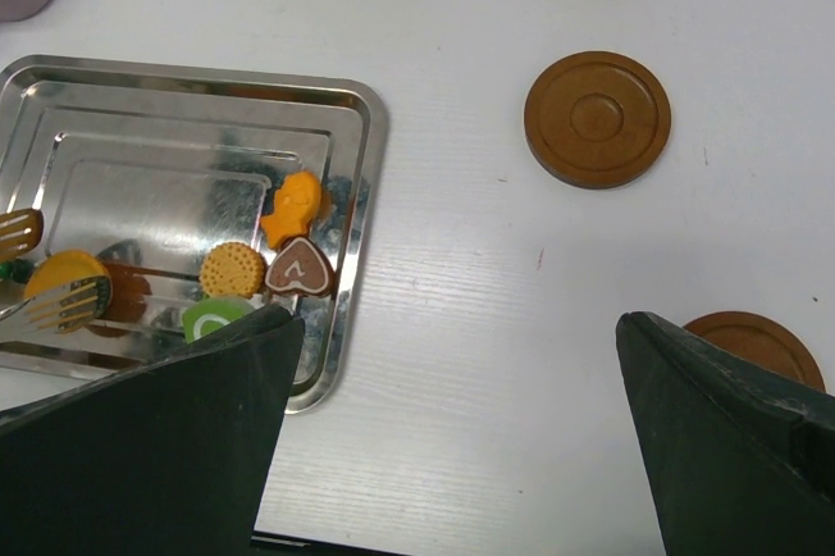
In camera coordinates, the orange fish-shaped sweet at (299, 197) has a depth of 0.41 m.
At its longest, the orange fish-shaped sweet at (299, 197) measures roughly 0.06 m.
